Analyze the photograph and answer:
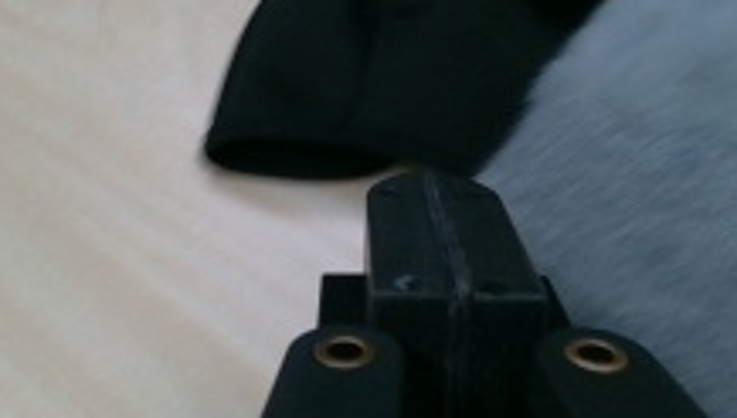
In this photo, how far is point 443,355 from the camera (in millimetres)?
80

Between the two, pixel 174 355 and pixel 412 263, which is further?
pixel 174 355

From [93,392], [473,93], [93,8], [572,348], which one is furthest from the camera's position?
[93,8]

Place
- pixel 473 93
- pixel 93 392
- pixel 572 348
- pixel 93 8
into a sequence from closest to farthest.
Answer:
pixel 572 348, pixel 93 392, pixel 473 93, pixel 93 8

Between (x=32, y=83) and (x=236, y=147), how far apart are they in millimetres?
72

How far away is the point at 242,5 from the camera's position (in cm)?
22.8

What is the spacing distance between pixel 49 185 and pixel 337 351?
14.7 cm

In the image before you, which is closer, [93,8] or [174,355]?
[174,355]

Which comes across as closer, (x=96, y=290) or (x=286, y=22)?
(x=96, y=290)

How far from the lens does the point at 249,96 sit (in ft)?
0.626

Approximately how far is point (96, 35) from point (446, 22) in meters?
0.108

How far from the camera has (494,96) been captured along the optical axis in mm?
189

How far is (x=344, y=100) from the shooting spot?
7.46 inches

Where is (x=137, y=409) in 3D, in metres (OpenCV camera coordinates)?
(-0.051, 0.044, 0.164)

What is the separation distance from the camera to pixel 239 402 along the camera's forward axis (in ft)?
0.538

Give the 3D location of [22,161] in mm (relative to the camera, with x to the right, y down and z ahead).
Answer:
(-95, -13, 199)

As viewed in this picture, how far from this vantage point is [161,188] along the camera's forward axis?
0.635 feet

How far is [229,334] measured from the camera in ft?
0.565

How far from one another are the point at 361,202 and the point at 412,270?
10.7 centimetres

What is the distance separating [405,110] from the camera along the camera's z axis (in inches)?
7.33

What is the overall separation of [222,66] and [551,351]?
0.537 feet

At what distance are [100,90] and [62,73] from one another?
0.048 ft

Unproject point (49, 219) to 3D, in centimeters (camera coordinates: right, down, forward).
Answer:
(-8.3, 0.3, 19.0)
